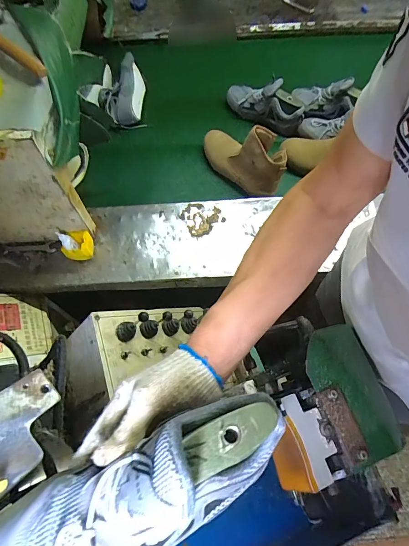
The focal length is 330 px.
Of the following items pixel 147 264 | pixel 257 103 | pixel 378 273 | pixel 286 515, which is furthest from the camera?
pixel 257 103

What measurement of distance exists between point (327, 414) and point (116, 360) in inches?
16.12

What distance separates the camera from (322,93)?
1034 millimetres

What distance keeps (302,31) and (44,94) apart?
40.45 inches

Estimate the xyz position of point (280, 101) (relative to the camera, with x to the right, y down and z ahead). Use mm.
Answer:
(232, -523, 1013)

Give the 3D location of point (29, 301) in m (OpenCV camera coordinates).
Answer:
(-0.450, 0.075, 0.854)

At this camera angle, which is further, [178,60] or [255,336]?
[178,60]

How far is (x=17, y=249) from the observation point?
2.840 ft

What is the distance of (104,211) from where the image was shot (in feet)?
2.984

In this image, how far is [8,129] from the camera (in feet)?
1.856

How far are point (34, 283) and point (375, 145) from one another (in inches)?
31.36

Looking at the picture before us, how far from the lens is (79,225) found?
815mm

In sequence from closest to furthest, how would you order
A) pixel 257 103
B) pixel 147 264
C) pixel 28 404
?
pixel 28 404
pixel 147 264
pixel 257 103

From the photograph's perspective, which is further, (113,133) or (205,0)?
(205,0)

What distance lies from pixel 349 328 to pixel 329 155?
0.277 m

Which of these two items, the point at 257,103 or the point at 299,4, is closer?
the point at 257,103

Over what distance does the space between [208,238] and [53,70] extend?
48.6 centimetres

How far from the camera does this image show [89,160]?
1.010m

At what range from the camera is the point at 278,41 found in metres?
1.209

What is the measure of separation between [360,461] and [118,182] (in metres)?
0.917

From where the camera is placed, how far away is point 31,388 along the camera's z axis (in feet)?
1.219

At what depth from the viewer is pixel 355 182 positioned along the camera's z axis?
0.340 meters

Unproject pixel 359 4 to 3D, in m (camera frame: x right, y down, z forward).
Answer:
(0.587, -1.014, 1.253)
